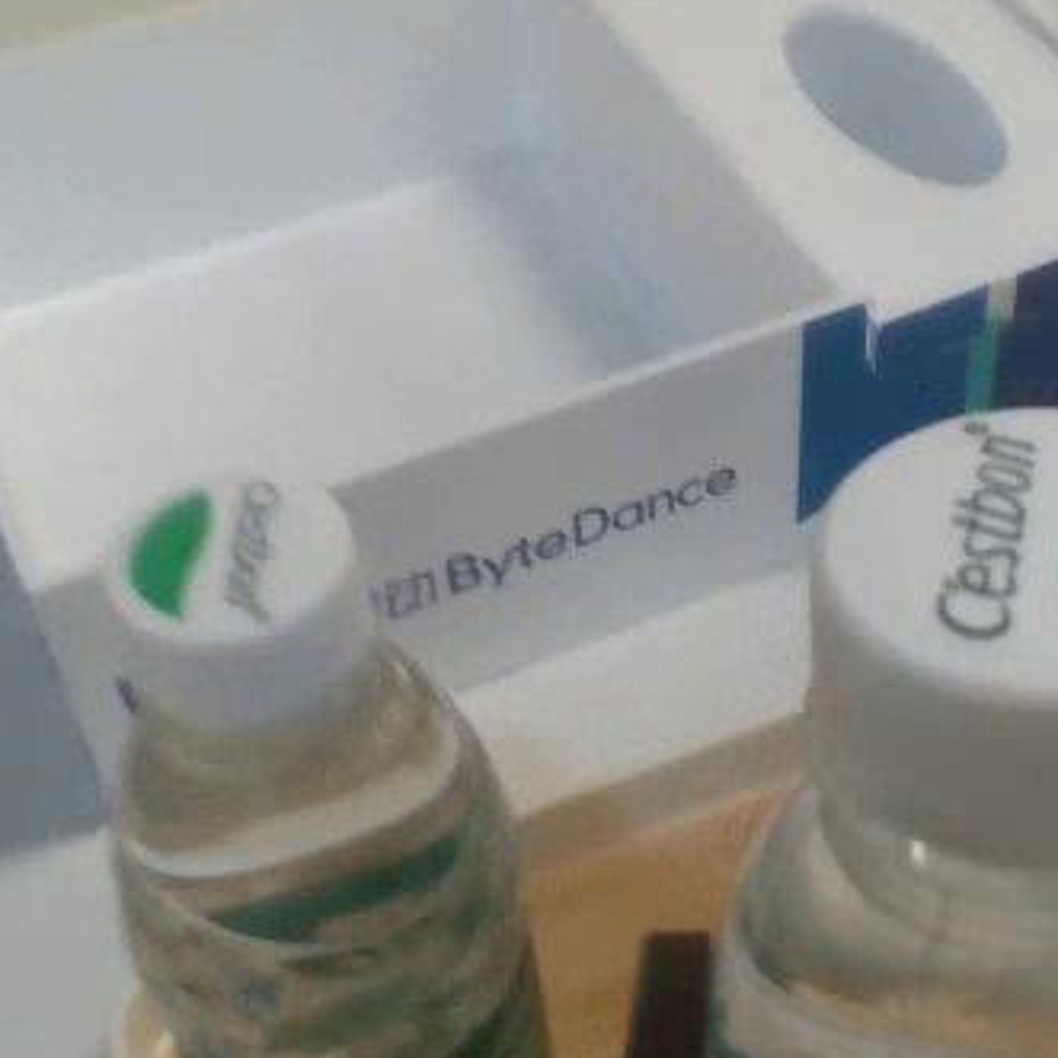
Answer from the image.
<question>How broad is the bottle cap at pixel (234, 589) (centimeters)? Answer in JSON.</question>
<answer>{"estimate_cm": 2.9}</answer>
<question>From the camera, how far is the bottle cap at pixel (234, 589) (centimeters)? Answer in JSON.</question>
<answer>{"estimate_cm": 23.8}</answer>
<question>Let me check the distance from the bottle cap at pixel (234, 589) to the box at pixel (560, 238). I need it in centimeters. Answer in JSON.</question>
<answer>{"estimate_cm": 36.3}</answer>
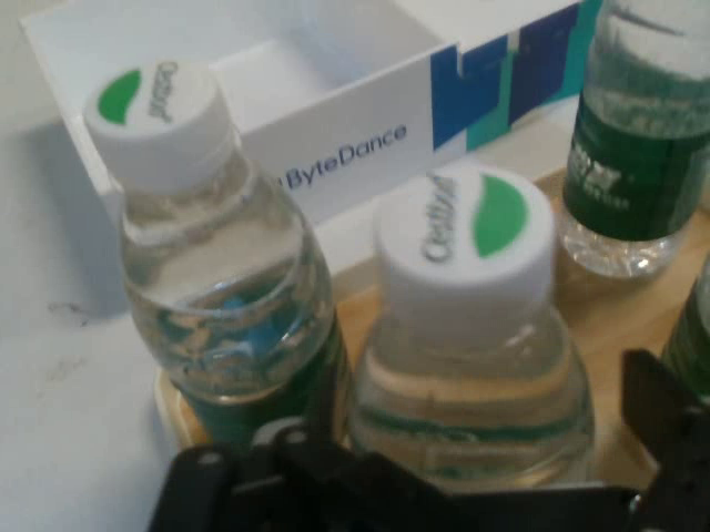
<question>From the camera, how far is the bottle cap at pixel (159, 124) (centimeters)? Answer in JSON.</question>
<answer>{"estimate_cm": 15.1}</answer>
